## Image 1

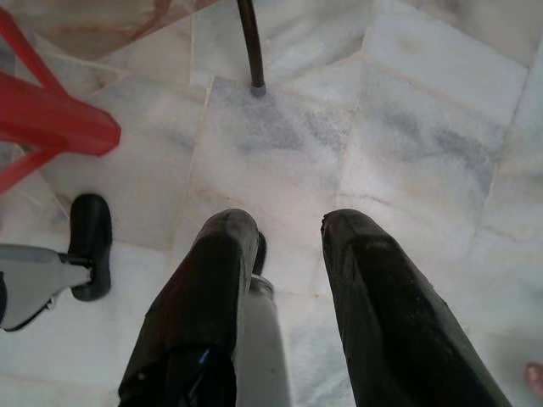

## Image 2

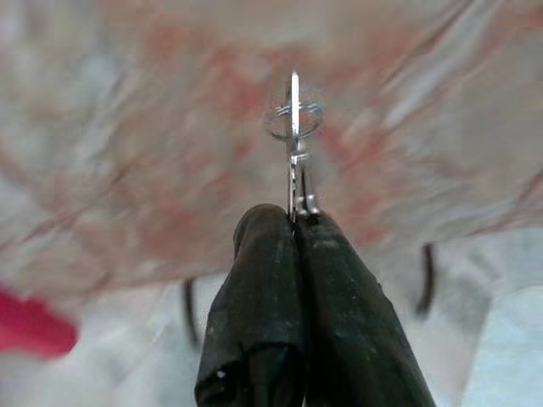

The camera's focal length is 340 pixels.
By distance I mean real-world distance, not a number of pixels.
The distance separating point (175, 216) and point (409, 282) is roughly 0.626 m.
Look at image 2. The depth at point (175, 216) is 0.380 m.
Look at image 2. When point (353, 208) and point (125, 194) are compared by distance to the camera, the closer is point (125, 194).
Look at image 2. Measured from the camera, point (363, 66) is 0.256 m away.
